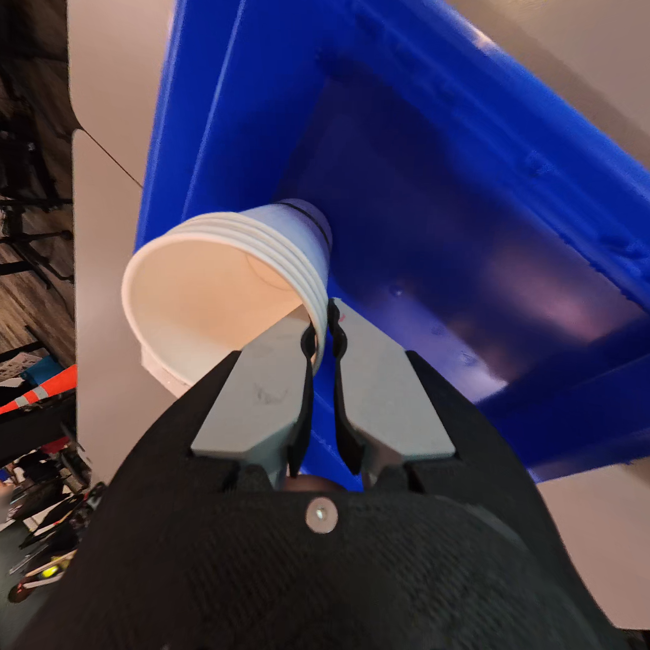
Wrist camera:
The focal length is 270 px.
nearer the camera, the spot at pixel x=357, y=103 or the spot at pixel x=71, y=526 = spot at pixel x=357, y=103
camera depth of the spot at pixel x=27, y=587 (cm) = 271.2
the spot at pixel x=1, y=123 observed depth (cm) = 160.1
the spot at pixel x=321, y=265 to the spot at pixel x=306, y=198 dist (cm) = 11.0
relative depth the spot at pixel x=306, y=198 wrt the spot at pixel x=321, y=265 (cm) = 8.2
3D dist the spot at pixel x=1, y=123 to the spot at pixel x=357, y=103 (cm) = 260.7
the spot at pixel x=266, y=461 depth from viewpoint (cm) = 6.7
